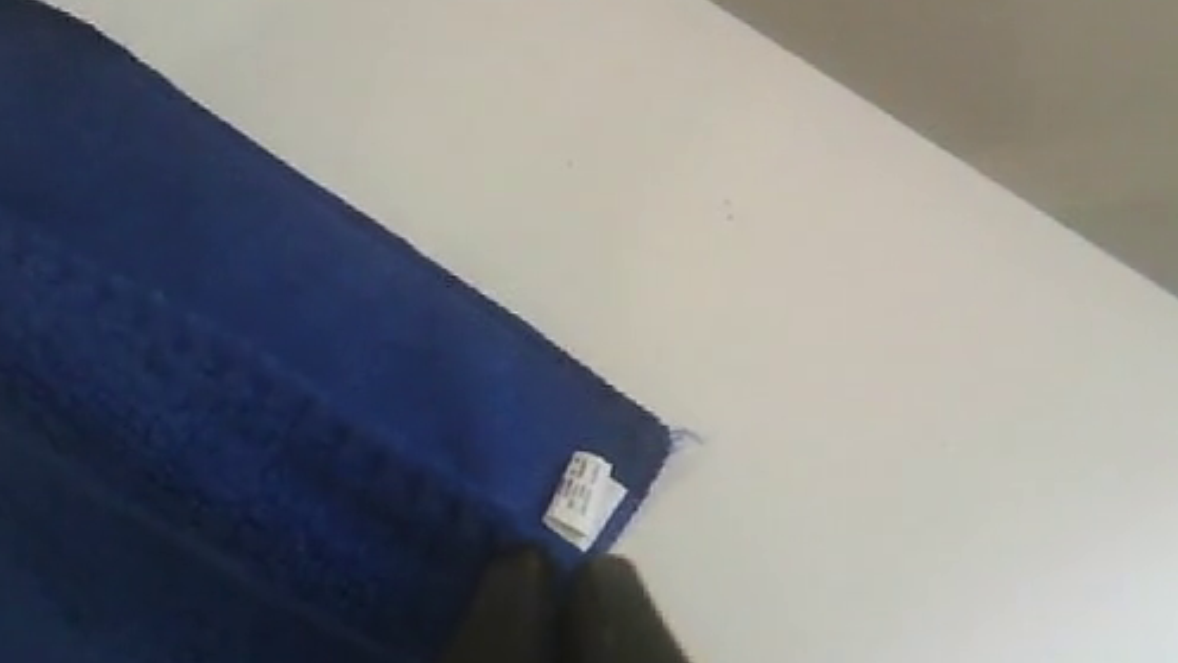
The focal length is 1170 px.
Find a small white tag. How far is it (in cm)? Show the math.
Location: (585, 493)
Endpoints: (559, 483), (611, 517)
Apparent span = √((611 - 559)² + (517 - 483)²) = 62 px
Actual span ≈ 1.9 cm
Distance from the camera = focal length × actual span / apparent span = 1170 × 1.9 / 62 = 35.9 cm
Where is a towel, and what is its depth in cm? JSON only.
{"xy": [108, 528], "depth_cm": 31.4}
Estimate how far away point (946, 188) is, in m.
0.475
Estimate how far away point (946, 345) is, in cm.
43.5
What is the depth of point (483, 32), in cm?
45.8
